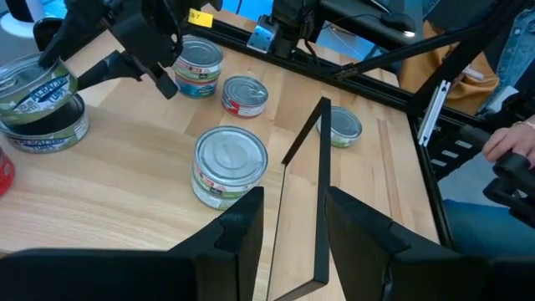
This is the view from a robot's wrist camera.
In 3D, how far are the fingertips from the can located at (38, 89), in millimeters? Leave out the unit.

314

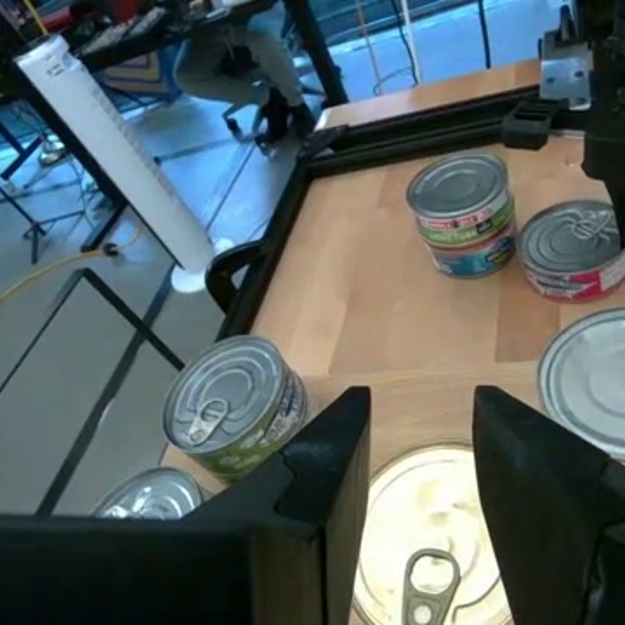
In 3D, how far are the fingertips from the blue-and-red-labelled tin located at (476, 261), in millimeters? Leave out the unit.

381

